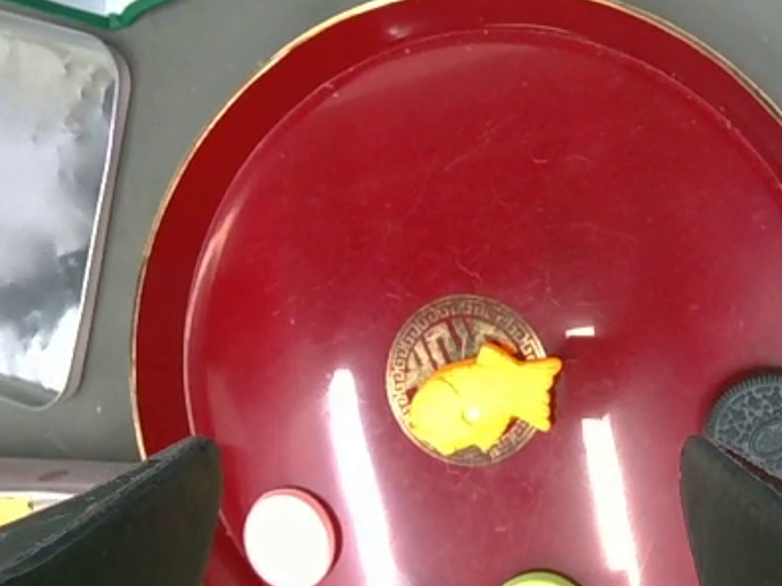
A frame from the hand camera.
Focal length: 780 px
<question>The red plate at x=532, y=148 would end up on which side, left or right, if the picture were turned through 180°?</question>
<answer>left</answer>
<question>If the camera panned left, would the red plate at x=532, y=148's distance from the centre of the view grow?</question>
<answer>yes</answer>
